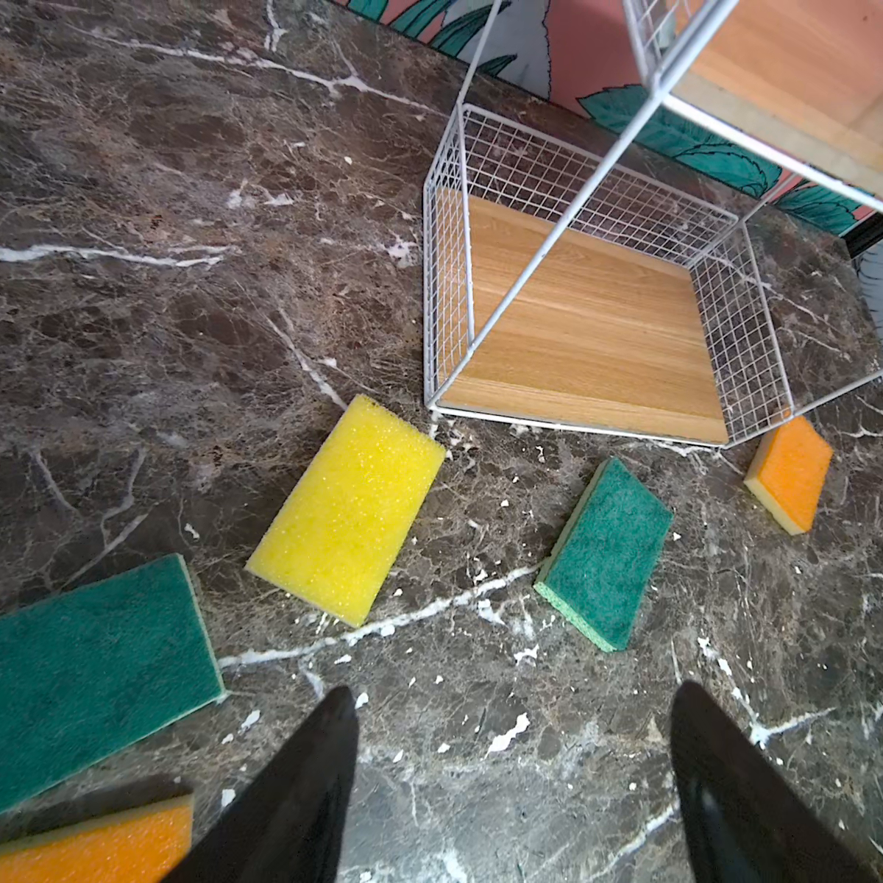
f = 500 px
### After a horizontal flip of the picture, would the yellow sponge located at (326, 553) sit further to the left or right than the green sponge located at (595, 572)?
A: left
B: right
B

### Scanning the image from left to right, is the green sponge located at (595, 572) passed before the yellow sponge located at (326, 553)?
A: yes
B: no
B

